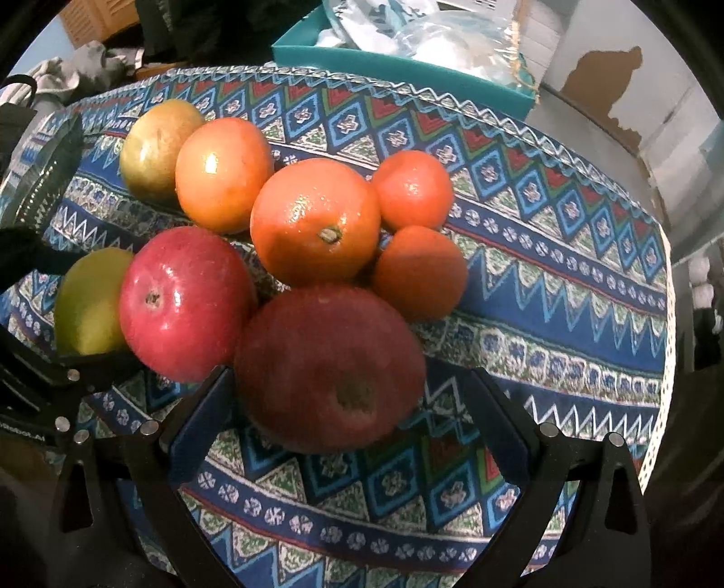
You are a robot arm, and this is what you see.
How much distance separates the camera from pixel (x=531, y=148), in mm?

163

Checking: how far is pixel (x=431, y=58) from my camera right now, in mm?

254

Estimate the true distance between pixel (x=165, y=306) and pixel (x=263, y=88). Report lengths in mm.

200

